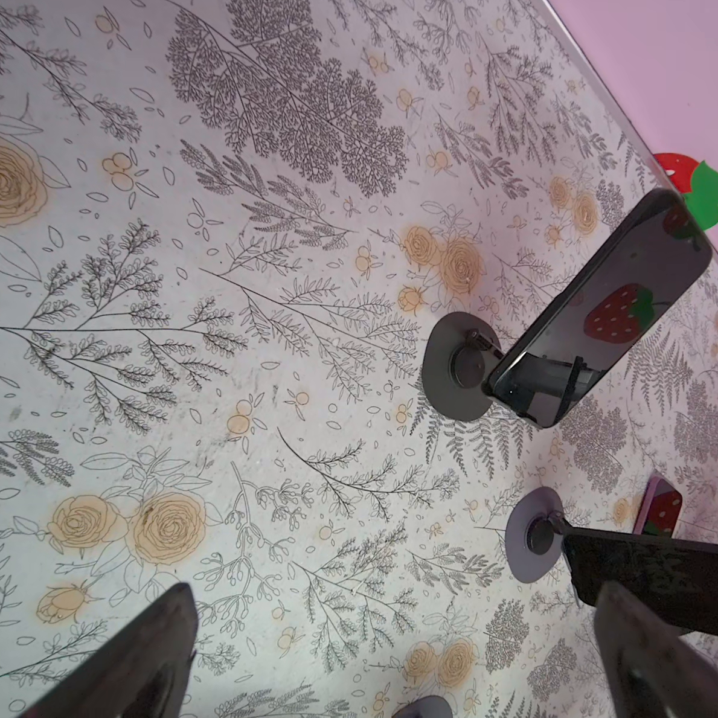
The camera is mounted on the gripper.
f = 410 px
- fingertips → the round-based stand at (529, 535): 312 mm
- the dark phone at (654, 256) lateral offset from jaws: Right by 147 mm
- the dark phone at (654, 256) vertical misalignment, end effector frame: Up by 36 mm
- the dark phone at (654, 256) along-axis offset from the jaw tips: 175 mm
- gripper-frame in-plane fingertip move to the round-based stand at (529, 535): Right by 118 mm and down by 205 mm
